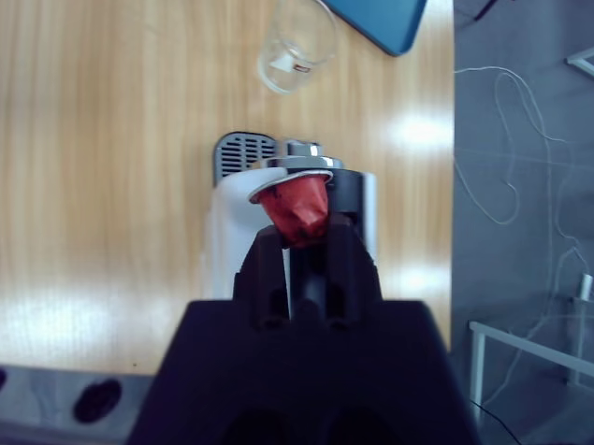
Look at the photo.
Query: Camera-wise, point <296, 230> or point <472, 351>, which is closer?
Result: point <296, 230>
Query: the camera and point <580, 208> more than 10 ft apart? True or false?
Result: false
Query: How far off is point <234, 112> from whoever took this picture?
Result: ~1.1 ft
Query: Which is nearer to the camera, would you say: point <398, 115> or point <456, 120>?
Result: point <398, 115>
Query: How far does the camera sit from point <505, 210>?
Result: ~5.5 ft
